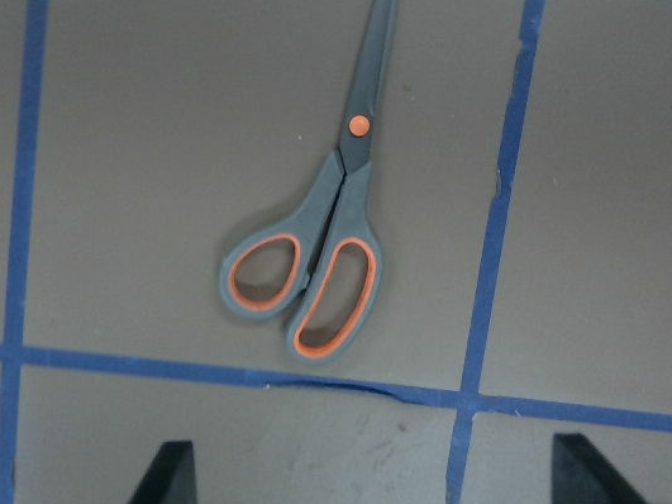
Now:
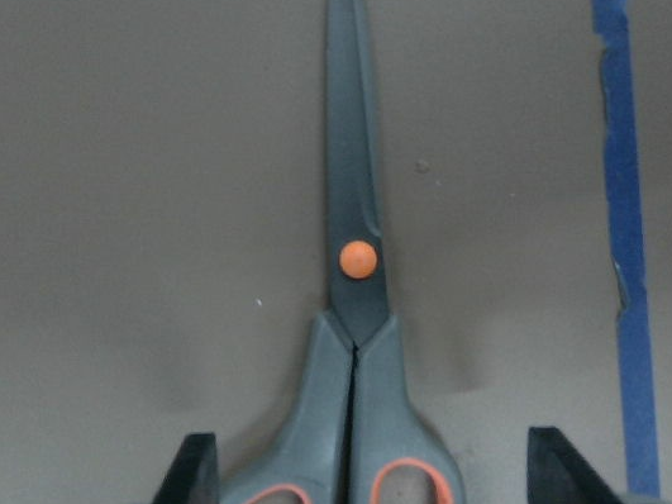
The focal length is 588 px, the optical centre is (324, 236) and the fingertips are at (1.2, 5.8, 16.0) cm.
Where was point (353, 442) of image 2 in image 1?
[331, 222]
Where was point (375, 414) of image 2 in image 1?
[347, 210]
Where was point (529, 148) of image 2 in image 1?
[467, 93]
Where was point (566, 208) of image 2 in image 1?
[479, 131]
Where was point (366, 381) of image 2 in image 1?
[346, 192]
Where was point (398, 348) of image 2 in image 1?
[368, 179]
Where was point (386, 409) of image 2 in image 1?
[353, 209]
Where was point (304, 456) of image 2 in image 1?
[303, 223]
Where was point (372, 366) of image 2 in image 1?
[352, 184]
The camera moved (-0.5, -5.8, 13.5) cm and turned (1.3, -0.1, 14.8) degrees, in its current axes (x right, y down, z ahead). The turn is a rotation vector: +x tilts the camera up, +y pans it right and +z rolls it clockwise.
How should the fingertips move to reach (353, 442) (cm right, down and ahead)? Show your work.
In image 1: (331, 222)
Lens distortion: small
Without the rotation = (331, 222) rotated by (-1.3, 0.1, -14.8) degrees = (330, 234)
Disparity in y = 234 - 442 = -208 px
Pixels from centre = 234 - 236 = -2 px
Depth = (focal length * move down - pixels from centre * move ahead) / disparity = (588 * (-5.8) - (-2) * 13.5) / (-208) = (-3410.4 - (-27)) / (-208) = -3383.4 / (-208) = 16.3 cm
Right of the camera = (x - centre x) * depth / focal length = (353 - 324) * 16.3 / 588 = 0.8 cm
Down from the camera = (y - centre y) * depth / focal length = (442 - 236) * 16.3 / 588 = 5.7 cm
Offset = (right, down, depth) - fingertips = (0.8, 5.7, 16.3) - (1.2, 5.8, 16.0) = (-0.4, -0.1, 0.3) cm
Would the fingertips close on that exact spot? yes
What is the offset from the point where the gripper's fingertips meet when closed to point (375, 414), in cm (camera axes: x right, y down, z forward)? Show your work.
In image 1: (347, 210)
Lens distortion: small
Without the rotation = (347, 210) rotated by (-1.3, 0.1, -14.8) degrees = (342, 218)
Disparity in y = 218 - 414 = -196 px
Pixels from centre = 218 - 236 = -18 px
Depth = (focal length * move down - pixels from centre * move ahead) / disparity = (588 * (-5.8) - (-18) * 13.5) / (-196) = (-3410.4 - (-243)) / (-196) = -3167.4 / (-196) = 16.2 cm
Right of the camera = (x - centre x) * depth / focal length = (375 - 324) * 16.2 / 588 = 1.4 cm
Down from the camera = (y - centre y) * depth / focal length = (414 - 236) * 16.2 / 588 = 4.9 cm
Offset = (right, down, depth) - fingertips = (1.4, 4.9, 16.2) - (1.2, 5.8, 16.0) = (0.2, -0.9, 0.2) cm
Would the fingertips close on that exact spot? yes
